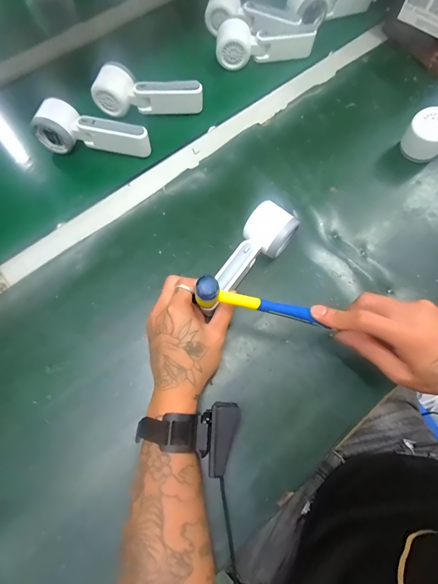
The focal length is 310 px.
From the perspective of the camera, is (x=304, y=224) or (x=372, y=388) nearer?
(x=372, y=388)

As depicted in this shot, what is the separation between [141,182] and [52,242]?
0.152m

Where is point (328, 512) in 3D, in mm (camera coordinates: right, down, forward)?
(143, 286, 409)

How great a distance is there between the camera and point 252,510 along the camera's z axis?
0.333 metres

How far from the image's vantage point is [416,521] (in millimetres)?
290

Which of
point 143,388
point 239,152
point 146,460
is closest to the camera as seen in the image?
point 146,460

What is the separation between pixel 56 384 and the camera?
36.3 cm

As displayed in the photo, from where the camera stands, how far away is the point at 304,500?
17.23 inches

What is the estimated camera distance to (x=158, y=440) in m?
0.298

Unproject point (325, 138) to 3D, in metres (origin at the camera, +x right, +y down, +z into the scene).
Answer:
(0.167, -0.240, 0.492)

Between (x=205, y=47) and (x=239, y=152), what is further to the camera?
(x=205, y=47)

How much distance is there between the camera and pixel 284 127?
488 mm

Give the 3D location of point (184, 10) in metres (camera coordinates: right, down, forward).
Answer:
(-0.073, -0.601, 0.670)

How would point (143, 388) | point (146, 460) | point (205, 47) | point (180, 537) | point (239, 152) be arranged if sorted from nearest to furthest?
point (180, 537) < point (146, 460) < point (143, 388) < point (239, 152) < point (205, 47)

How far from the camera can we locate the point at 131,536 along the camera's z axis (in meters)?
0.271

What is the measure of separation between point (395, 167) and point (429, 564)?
47.7 centimetres

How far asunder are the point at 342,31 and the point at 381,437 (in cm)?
70.2

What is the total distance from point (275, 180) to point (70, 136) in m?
0.301

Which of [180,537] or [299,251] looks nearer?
[180,537]

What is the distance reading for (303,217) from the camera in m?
0.444

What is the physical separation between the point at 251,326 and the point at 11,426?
295 mm

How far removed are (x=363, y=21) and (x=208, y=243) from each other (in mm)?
499

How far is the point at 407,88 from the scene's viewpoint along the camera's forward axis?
0.527 m
